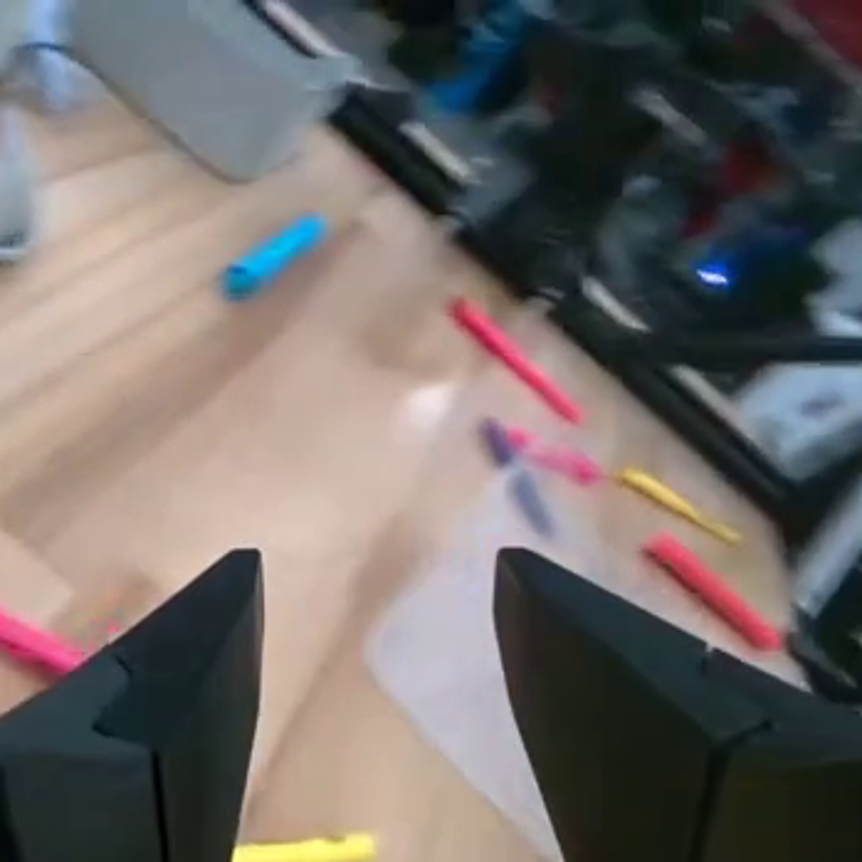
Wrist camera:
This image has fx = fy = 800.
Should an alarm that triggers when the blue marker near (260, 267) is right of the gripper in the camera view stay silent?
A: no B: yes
B
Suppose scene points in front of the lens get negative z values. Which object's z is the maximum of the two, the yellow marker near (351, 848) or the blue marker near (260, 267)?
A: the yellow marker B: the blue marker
A
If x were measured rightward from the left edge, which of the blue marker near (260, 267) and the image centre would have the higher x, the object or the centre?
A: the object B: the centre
B
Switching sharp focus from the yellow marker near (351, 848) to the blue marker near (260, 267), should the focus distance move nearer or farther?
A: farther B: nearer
A
